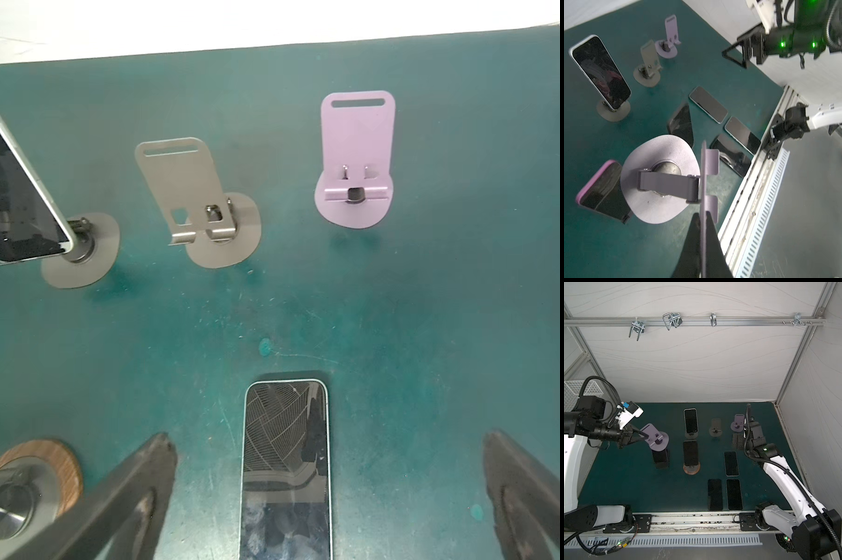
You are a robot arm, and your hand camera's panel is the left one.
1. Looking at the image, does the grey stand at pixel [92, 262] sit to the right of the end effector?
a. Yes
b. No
b
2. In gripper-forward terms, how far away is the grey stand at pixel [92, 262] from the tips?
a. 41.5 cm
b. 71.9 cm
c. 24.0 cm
c
